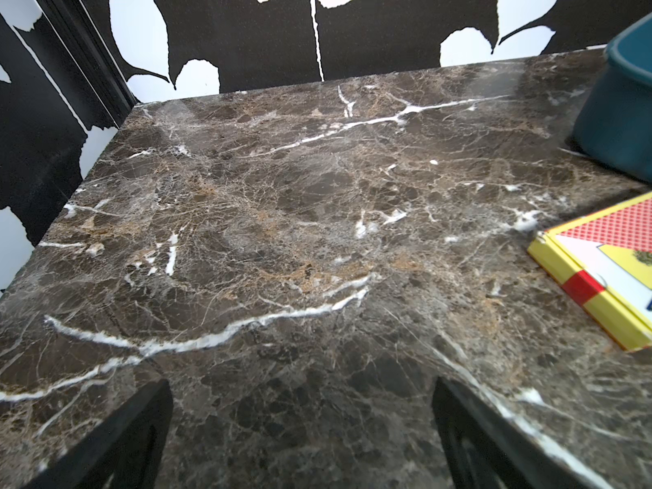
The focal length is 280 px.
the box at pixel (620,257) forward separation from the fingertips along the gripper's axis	2.6 inches
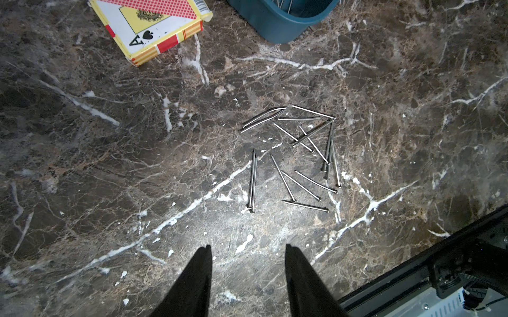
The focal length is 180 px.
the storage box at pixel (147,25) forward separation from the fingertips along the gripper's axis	6.6 inches
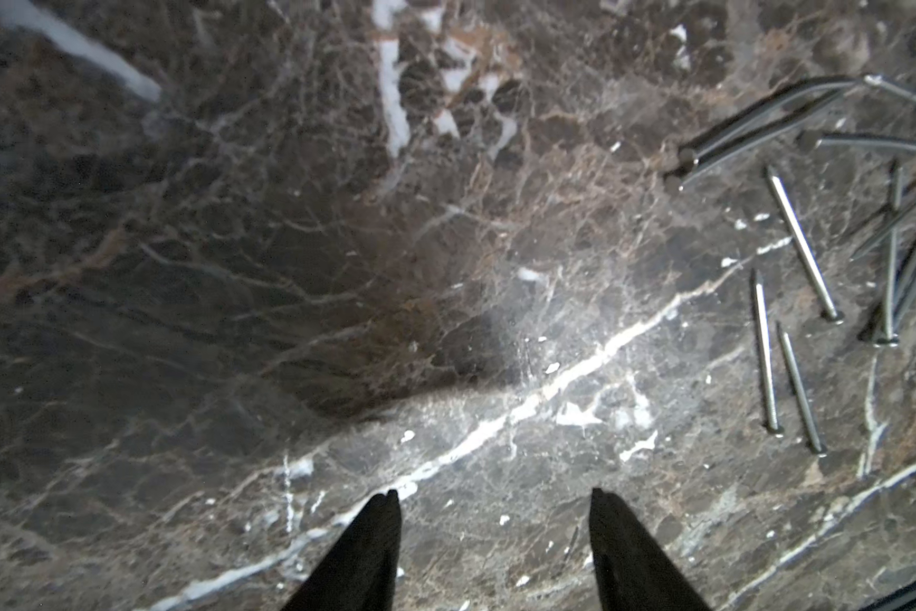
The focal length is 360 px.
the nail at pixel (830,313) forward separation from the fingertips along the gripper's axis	2.7 inches
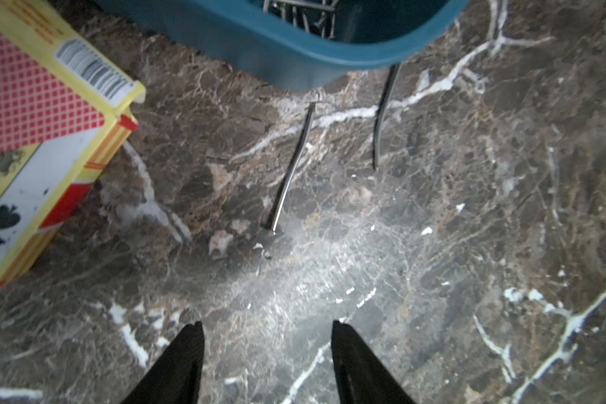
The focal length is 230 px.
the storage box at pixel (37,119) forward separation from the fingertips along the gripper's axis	1.6 inches
